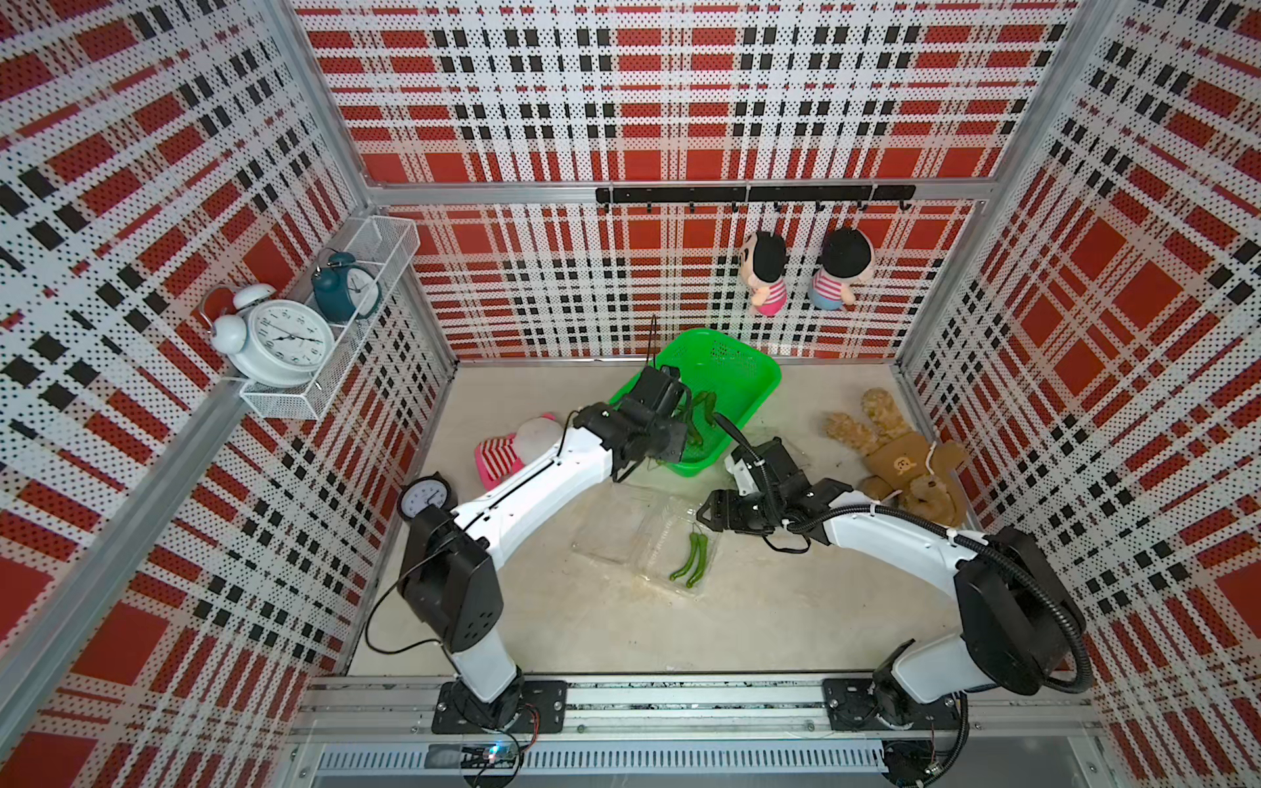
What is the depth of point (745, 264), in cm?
95.7
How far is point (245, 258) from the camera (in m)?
0.662
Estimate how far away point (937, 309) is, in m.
1.107
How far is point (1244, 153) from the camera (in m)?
0.549
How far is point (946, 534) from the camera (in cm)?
48.7
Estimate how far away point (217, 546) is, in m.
0.620
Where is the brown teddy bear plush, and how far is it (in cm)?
(913, 472), 93.3 cm
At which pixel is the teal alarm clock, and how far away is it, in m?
(343, 289), 0.723 m
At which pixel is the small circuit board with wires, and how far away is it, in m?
(476, 756), 0.731 m
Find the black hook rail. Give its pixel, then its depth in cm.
(735, 197), 90.4 cm
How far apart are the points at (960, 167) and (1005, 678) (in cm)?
86.5
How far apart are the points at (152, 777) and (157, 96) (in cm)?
76.9
